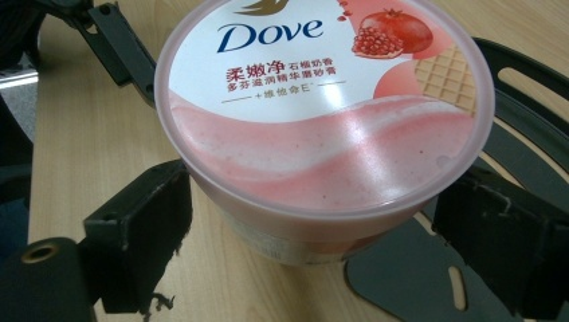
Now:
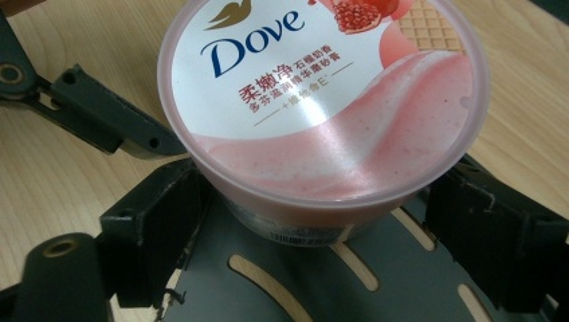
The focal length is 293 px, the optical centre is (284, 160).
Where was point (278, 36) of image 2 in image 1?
moved
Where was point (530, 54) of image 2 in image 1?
out of view
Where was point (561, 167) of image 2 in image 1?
out of view
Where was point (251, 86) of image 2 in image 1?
moved
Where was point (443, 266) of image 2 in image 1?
out of view
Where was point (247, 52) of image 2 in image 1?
moved
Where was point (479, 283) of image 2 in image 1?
on the gripper
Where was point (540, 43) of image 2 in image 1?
out of view
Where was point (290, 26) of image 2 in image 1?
moved
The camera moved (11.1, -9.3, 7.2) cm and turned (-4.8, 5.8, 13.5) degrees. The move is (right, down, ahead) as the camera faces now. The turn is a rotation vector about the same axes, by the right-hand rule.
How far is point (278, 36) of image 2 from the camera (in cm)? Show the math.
Same point in image 1: it moved, so can't triangulate
Estimated depth ~ 9.1 cm
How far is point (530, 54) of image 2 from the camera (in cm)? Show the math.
Same point in image 1: out of view, so can't triangulate
Estimated depth ~ 22.4 cm
